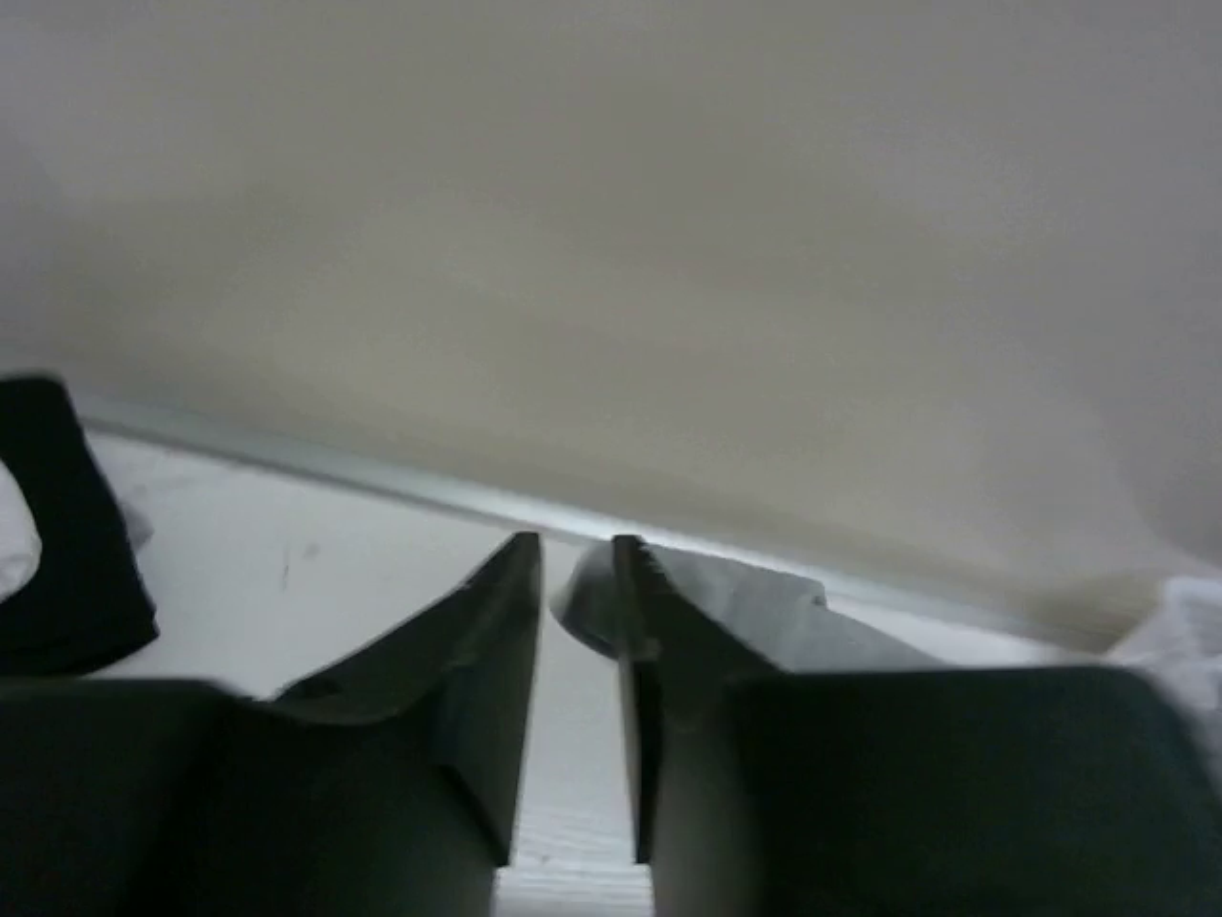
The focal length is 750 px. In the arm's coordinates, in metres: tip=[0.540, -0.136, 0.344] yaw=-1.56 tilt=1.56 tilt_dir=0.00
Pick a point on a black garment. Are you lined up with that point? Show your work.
Black garment: at (83, 616)
Going straight down, the gripper lands at: (347, 863)
Error right in the image ≈ -0.152 m
Error up in the image ≈ 0.093 m
Image right, in the arm's axes = (cos(yaw), sin(yaw)) = (cos(-1.56), sin(-1.56)) = (0.011, -1.000)
Image up, in the arm's axes = (-sin(yaw), cos(yaw)) = (1.000, 0.011)
Move = error right × image right + error up × image up = -0.152 × (0.011, -1.000) + 0.093 × (1.000, 0.011) = (0.091, 0.153) m
New position = tip + move = (0.540, -0.136) + (0.091, 0.153) = (0.631, 0.017) m
Length of the move = √(0.091² + 0.153²) = 0.178 m
Lined up (within 0.02 m)? 0.178 ≥ 0.02, so no
